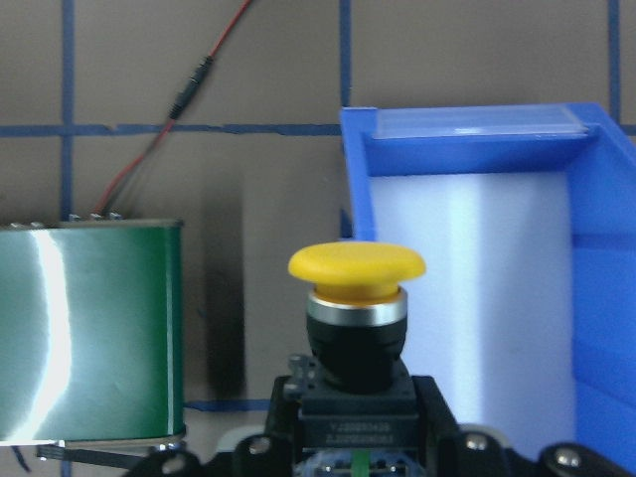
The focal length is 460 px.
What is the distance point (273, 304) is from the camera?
0.399 m

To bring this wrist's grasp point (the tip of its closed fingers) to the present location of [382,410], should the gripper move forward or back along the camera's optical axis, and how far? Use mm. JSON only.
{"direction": "back", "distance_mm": 21}

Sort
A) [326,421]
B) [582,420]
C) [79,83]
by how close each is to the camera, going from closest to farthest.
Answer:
1. [326,421]
2. [582,420]
3. [79,83]

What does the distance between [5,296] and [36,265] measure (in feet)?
0.103

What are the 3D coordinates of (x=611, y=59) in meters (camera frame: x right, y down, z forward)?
(0.257, -0.159, 0.405)

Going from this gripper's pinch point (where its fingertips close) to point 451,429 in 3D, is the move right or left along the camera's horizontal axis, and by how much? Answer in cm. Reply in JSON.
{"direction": "right", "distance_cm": 2.3}

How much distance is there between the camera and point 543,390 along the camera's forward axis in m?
0.379

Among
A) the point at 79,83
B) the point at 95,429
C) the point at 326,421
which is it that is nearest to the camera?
the point at 326,421

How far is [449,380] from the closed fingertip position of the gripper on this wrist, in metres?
0.244

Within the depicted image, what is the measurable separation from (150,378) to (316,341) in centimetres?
22.7

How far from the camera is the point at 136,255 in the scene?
1.074ft

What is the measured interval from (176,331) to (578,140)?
12.88 inches

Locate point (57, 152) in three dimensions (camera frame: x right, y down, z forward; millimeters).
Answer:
(-224, -73, 394)

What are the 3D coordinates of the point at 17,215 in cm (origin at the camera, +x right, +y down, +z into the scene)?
(-25.8, -2.0, 39.3)

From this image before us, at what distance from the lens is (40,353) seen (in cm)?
32.6

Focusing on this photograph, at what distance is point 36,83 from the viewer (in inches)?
15.46

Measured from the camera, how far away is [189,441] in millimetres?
397

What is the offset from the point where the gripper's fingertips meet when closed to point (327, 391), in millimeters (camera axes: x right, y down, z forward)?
(-9, -10, -17)

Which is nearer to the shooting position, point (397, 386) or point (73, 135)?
point (397, 386)

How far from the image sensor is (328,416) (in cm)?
13.7

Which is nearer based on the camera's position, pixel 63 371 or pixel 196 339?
pixel 63 371

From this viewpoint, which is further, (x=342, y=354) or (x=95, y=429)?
(x=95, y=429)

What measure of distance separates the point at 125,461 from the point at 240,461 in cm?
27.8

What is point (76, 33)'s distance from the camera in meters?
0.393

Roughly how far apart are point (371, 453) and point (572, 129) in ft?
0.985

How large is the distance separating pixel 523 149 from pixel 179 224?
26.2cm

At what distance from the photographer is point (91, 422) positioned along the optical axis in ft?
1.068
